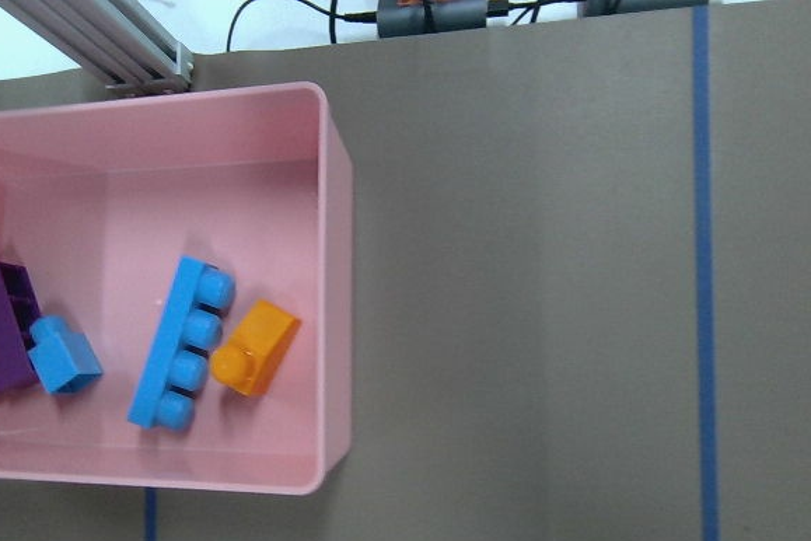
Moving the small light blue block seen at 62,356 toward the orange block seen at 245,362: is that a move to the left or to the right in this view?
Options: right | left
right
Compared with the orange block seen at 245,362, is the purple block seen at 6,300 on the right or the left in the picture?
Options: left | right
left
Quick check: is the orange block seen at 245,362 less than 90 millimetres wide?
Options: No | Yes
Yes
